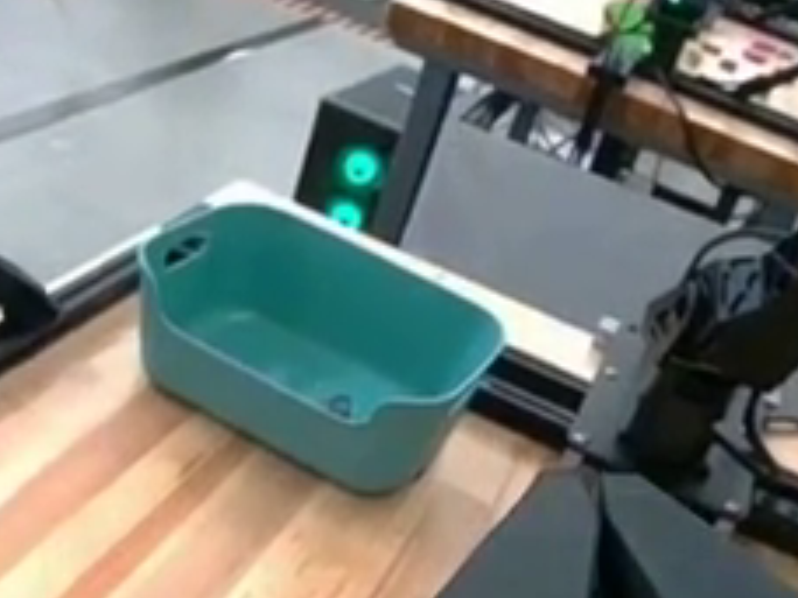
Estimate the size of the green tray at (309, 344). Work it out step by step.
True size ≈ 21.2 cm
Edge pixels: (140, 255), (457, 419)
Size in the image = √((457 - 140)² + (419 - 255)²) = 357 px
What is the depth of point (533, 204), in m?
1.758
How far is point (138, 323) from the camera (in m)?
0.723
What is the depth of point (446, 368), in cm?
73.0
